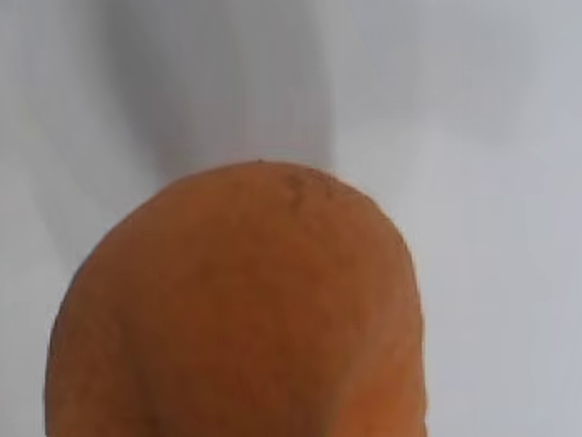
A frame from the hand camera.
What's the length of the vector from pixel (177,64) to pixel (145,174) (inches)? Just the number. 1.1
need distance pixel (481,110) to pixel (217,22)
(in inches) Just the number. 2.3
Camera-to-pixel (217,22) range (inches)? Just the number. 7.1
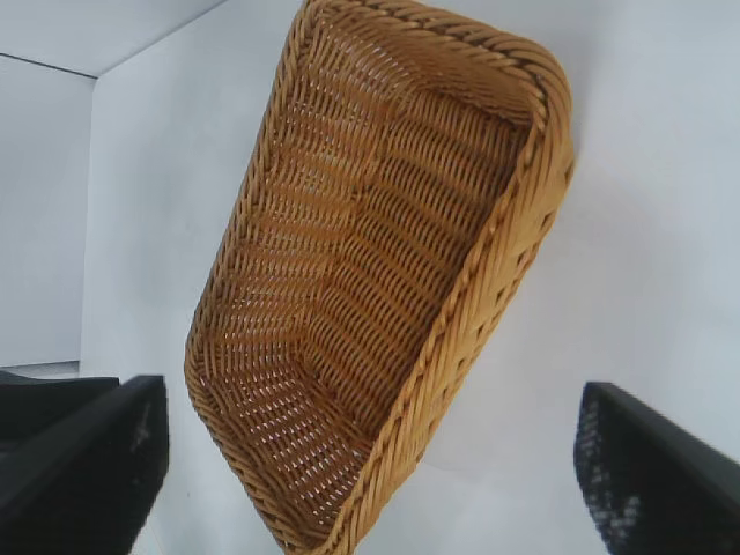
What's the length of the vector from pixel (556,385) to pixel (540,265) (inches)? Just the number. 2.4
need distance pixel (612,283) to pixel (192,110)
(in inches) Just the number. 16.7
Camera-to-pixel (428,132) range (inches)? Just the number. 14.3
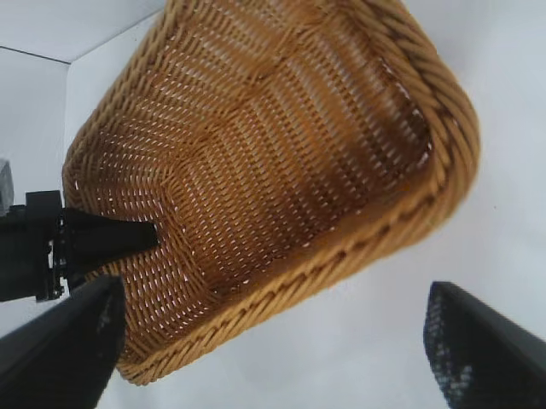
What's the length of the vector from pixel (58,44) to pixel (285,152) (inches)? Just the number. 19.0
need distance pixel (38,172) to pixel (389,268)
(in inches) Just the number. 24.1
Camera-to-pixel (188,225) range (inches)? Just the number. 16.6
